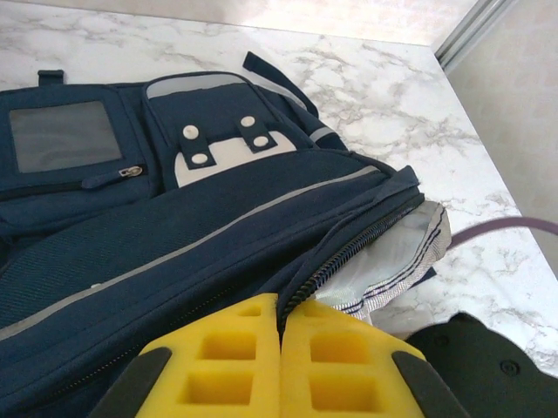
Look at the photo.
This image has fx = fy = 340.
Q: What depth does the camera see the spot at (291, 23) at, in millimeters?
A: 566 millimeters.
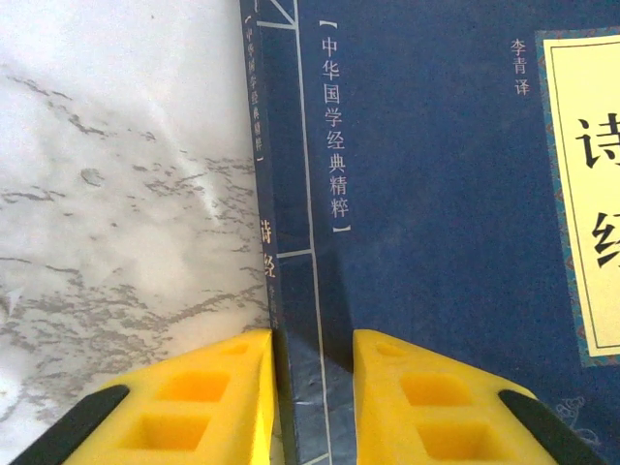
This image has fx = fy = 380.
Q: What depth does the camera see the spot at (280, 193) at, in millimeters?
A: 85 millimeters.
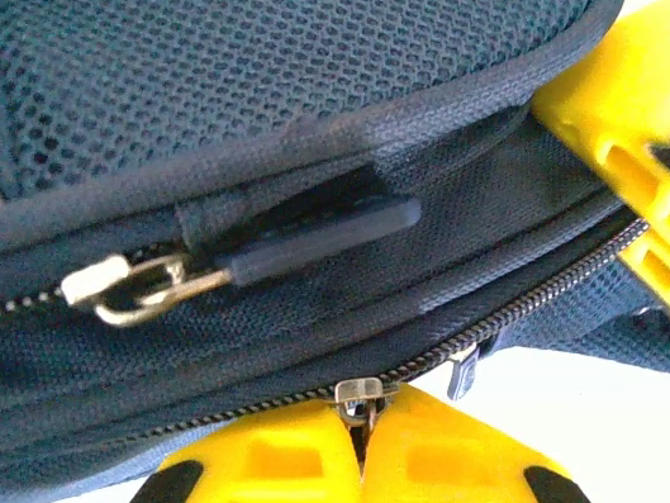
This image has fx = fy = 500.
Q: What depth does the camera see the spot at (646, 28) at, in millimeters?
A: 80 millimeters.
